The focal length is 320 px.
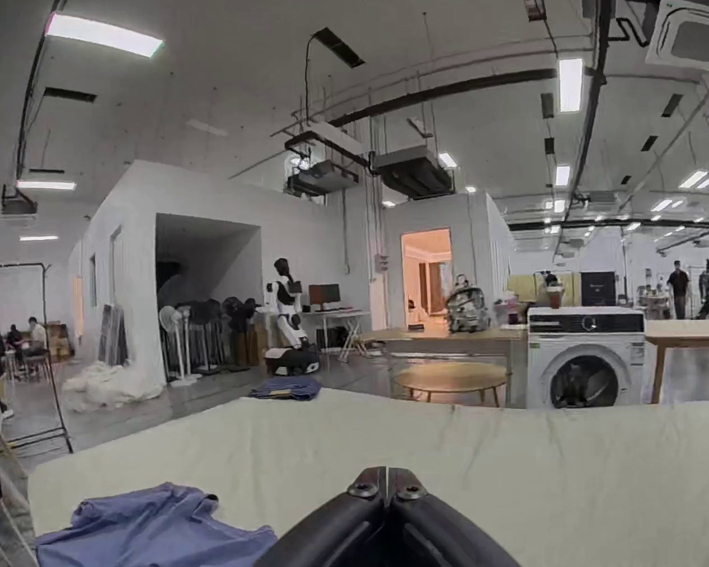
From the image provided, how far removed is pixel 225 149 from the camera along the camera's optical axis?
7.260 meters

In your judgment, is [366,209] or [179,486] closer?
[179,486]

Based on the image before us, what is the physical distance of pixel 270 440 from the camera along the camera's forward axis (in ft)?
2.581

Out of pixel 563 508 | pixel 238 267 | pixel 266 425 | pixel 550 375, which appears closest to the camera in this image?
pixel 563 508

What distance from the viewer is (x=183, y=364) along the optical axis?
4063 mm

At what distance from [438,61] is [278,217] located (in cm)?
415.7

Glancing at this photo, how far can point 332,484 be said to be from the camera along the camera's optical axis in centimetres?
56.3

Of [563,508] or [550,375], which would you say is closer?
[563,508]

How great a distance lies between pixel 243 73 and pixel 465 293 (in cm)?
585.8

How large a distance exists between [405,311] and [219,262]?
160.60 inches

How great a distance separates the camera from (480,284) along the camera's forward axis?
6143 mm

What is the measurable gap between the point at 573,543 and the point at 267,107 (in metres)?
7.763

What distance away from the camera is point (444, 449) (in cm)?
67.8

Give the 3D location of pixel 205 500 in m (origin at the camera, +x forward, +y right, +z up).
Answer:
(0.453, -0.289, -0.384)

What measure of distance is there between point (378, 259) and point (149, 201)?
4.638 m

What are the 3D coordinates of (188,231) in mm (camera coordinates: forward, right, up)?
(5015, -2841, 954)

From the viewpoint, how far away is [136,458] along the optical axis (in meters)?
0.635

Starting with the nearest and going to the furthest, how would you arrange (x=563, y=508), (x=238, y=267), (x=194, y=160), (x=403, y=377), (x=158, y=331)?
(x=563, y=508) < (x=403, y=377) < (x=158, y=331) < (x=238, y=267) < (x=194, y=160)

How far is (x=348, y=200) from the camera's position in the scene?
6.979 metres

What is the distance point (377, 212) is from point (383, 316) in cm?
234.4

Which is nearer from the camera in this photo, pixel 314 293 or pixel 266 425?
pixel 266 425

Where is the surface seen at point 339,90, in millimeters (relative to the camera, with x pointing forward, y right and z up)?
(5949, -379, 4030)

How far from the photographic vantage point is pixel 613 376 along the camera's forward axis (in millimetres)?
1109
